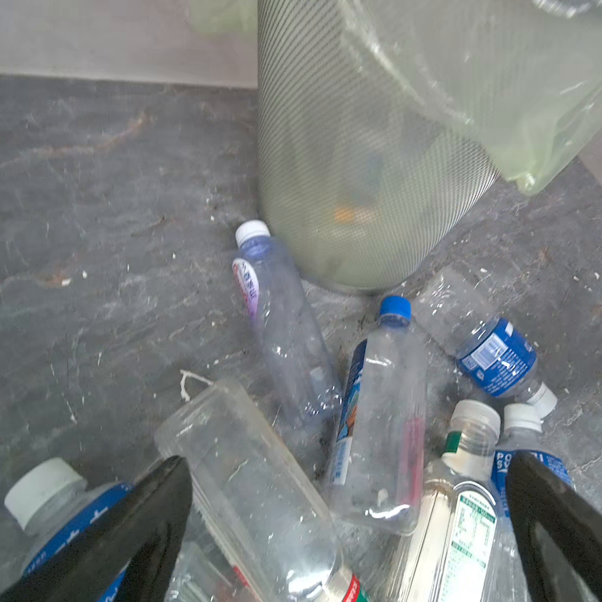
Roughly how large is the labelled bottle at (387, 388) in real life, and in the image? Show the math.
Real span ≈ 17.7 cm
Opposite edges: (367, 526), (401, 297)
Apparent span = √((401 − 367)² + (526 − 297)²) = 232 px
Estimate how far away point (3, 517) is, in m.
0.22
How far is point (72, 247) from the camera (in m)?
0.31
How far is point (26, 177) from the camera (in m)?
0.33
